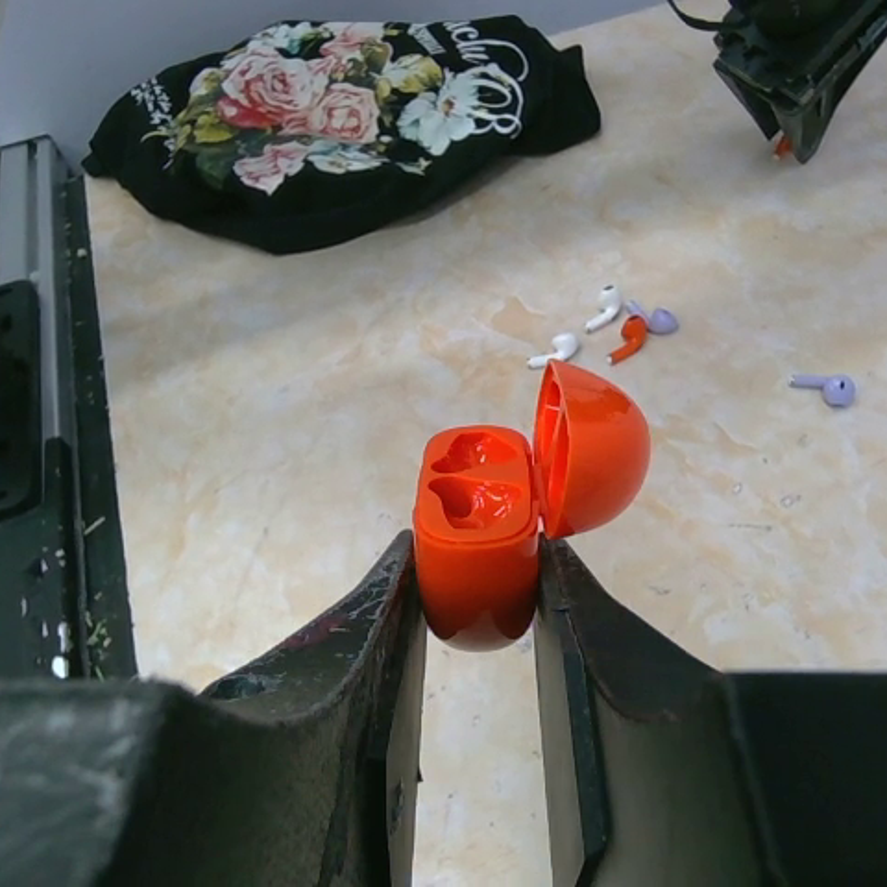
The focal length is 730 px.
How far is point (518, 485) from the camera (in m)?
0.12
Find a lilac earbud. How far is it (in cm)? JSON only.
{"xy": [838, 388], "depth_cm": 37.6}
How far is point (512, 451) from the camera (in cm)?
13.7
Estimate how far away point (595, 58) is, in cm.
62.2
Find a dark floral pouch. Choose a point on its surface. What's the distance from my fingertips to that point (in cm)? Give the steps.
Where the fingertips would meet: at (489, 548), depth ≈ 14.9 cm
Dark floral pouch: at (316, 133), depth ≈ 51.9 cm
Ahead = object depth - fingertip depth = 51.9 - 14.9 = 37.0 cm
Right of the fingertips ≈ -13.4 cm
Down from the fingertips ≈ -24.8 cm
Distance = √(ahead² + right² + down²) = √(37.0² + (-13.4)² + (-24.8)²) = 46.5 cm
